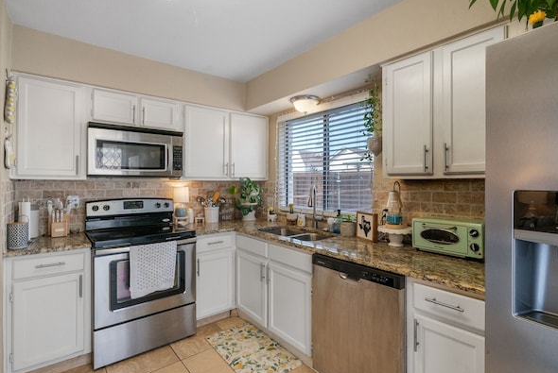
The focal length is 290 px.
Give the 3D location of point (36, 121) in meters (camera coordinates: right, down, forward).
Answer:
(-1.85, -0.50, 2.15)

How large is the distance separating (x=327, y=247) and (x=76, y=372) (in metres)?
2.03

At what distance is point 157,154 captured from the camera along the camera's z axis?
105 inches

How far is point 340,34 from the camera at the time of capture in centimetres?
223

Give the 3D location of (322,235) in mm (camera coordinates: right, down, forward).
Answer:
(389, 446, 2627)

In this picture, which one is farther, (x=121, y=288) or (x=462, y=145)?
(x=121, y=288)

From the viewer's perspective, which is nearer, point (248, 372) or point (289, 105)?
point (248, 372)

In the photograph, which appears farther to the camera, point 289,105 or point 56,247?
point 289,105

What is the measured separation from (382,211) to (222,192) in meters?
1.92

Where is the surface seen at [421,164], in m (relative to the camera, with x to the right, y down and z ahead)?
(0.90, -0.14, 1.84)

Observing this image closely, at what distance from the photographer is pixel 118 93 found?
2.53 m

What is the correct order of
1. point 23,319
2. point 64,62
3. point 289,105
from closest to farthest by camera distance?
point 23,319
point 64,62
point 289,105

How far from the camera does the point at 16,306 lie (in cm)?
186

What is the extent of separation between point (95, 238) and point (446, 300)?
2321 millimetres

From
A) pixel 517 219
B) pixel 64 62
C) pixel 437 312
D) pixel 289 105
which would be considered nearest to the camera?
pixel 517 219

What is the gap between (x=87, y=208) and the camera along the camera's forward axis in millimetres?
2493

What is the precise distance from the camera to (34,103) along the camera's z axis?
84.4 inches

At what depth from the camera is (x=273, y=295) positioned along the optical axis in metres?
2.39

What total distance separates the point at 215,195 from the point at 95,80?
1.58 metres

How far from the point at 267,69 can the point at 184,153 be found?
1205 millimetres

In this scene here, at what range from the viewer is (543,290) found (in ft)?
3.24

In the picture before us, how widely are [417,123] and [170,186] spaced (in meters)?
2.43

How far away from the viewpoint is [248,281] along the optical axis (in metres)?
2.69
